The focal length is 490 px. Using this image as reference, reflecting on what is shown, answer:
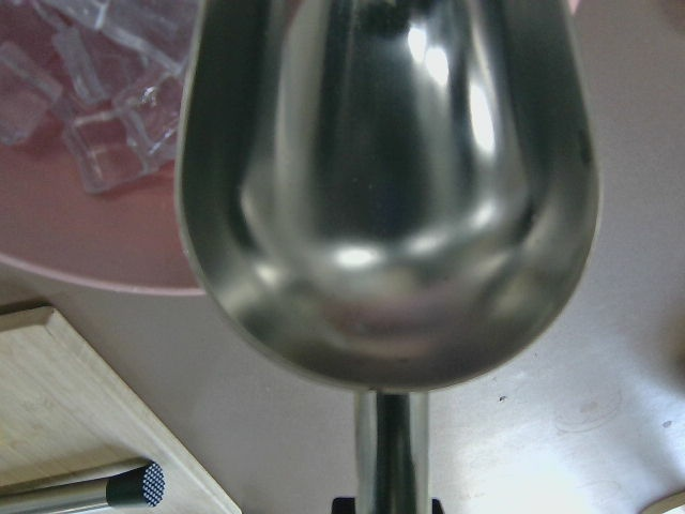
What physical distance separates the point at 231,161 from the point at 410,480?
0.278 feet

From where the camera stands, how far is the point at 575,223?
11.5 centimetres

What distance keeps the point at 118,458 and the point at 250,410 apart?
4.42 inches

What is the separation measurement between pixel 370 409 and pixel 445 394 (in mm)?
311

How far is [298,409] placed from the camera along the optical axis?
1.308 feet

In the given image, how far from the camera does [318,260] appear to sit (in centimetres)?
12.6

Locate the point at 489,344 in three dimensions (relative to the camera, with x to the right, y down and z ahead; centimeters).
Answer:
(3.4, 2.1, 11.7)

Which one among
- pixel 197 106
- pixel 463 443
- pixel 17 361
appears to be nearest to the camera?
pixel 197 106

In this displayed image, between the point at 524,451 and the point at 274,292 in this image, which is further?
the point at 524,451

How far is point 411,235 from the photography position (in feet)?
0.418

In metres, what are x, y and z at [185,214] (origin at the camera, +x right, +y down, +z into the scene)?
(-0.036, -0.009, 0.112)

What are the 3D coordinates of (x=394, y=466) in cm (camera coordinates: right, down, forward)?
(1.1, 4.5, 10.6)

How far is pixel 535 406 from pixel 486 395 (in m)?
0.053

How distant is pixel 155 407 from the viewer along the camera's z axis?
0.379 m

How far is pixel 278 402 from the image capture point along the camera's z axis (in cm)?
38.9

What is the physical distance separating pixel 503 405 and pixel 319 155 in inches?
14.15

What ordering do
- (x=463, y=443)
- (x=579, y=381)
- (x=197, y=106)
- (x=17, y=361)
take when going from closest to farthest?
(x=197, y=106) → (x=17, y=361) → (x=579, y=381) → (x=463, y=443)

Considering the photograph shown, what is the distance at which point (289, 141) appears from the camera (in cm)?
12.8

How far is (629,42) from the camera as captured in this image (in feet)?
0.730

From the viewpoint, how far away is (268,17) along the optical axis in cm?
12.4

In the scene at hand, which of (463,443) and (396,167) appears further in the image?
(463,443)

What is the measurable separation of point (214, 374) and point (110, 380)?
0.069m

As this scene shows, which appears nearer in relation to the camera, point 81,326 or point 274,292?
point 274,292
